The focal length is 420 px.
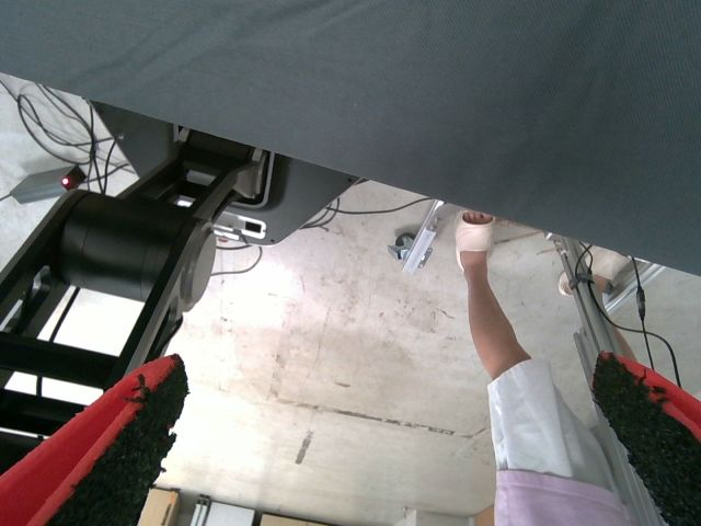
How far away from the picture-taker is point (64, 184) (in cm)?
118.9

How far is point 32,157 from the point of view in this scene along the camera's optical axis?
47.69 inches

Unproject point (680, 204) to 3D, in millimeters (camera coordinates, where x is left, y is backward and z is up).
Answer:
(-176, -224, 36)

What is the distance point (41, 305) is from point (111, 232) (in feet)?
0.348

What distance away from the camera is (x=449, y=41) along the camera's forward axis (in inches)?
7.08

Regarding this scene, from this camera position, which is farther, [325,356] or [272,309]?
[325,356]

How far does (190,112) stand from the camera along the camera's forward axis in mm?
214

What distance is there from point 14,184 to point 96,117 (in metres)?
0.431

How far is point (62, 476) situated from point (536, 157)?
0.222 m

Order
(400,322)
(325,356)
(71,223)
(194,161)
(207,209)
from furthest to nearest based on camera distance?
(325,356) > (400,322) > (194,161) > (207,209) > (71,223)

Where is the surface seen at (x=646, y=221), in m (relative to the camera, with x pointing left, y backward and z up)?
(-0.165, -0.234, 0.028)

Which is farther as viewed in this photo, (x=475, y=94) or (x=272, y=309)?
(x=272, y=309)

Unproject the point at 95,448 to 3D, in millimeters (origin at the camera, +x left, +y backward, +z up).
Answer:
(40, -66, -28)

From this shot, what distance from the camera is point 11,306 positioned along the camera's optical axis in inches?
16.22

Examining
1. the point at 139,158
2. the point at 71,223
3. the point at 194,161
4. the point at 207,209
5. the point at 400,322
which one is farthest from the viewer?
the point at 400,322

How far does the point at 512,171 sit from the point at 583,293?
0.917 meters

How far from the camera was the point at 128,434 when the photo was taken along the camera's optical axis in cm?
7.1

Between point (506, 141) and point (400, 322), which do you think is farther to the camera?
point (400, 322)

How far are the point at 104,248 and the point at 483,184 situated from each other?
436 mm

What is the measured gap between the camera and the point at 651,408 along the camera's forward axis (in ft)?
0.254

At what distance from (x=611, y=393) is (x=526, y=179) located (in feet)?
0.515

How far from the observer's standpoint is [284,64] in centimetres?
19.3

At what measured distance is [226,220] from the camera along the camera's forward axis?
102.8cm
